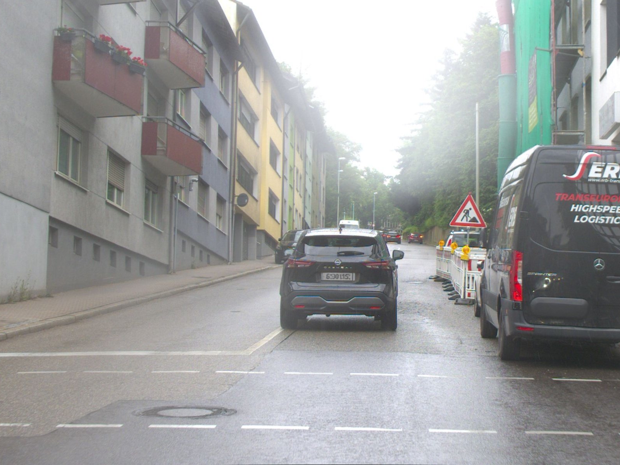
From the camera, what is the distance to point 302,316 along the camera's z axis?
19795 millimetres

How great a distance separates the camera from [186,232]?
4279 centimetres

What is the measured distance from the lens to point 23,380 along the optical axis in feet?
44.5

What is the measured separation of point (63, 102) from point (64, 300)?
4.19m

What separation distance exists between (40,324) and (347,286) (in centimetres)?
503

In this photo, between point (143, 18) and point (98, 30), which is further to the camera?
point (143, 18)

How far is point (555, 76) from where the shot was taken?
3269cm

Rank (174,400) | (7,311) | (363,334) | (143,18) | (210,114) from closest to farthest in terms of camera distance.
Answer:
(174,400), (363,334), (7,311), (143,18), (210,114)

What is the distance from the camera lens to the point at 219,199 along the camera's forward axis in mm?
52084

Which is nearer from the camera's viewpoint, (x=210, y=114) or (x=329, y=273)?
(x=329, y=273)

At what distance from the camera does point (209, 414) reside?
433 inches

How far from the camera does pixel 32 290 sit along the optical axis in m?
26.0

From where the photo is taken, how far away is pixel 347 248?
19.7 meters

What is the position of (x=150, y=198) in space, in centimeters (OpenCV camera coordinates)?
(-452, -97, 3764)

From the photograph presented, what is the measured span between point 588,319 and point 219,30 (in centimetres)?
3761

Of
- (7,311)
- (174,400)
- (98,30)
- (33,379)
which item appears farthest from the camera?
(98,30)

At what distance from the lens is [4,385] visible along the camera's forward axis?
13061mm

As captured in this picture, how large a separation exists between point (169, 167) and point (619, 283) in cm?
2689

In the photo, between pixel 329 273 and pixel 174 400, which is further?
pixel 329 273

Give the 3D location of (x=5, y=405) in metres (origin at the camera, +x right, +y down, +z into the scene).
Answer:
(-2.62, 1.48, 11.45)

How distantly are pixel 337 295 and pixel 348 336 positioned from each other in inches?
24.9

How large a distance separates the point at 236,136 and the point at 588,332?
142ft

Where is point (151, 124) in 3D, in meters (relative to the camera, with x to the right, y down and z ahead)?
(-4.48, -3.04, 37.59)
